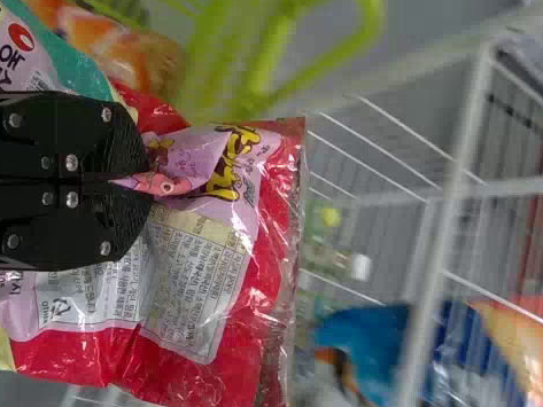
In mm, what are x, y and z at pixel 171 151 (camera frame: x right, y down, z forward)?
(-35, -18, 160)

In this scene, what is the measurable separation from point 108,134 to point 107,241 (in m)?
0.03

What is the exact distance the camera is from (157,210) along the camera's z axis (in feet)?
0.54

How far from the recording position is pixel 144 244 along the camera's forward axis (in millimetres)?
169

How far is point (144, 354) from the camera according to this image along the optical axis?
0.533 feet

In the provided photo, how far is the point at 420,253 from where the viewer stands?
678mm

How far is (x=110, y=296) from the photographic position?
163 millimetres

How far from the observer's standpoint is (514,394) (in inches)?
13.36

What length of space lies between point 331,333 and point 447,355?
0.438 ft

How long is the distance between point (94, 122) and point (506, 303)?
0.32m

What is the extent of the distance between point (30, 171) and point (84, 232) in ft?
0.09

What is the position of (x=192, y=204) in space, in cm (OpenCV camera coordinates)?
(-2.7, 0.0, 16.1)

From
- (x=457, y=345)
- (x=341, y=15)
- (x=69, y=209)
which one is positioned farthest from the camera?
(x=341, y=15)

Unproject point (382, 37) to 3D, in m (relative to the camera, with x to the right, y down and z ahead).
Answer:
(0.397, -0.595, 1.560)

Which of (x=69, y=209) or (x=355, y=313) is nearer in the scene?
(x=69, y=209)

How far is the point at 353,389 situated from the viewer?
0.42 metres

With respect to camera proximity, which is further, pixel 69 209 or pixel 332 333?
pixel 332 333

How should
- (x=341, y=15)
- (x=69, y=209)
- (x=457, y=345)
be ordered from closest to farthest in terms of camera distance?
(x=69, y=209), (x=457, y=345), (x=341, y=15)

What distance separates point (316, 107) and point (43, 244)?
0.43 meters

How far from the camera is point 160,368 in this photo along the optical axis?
0.16 metres

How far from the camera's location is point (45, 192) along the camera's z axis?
0.12m

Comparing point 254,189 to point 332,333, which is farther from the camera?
point 332,333

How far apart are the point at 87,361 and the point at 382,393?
0.30 metres
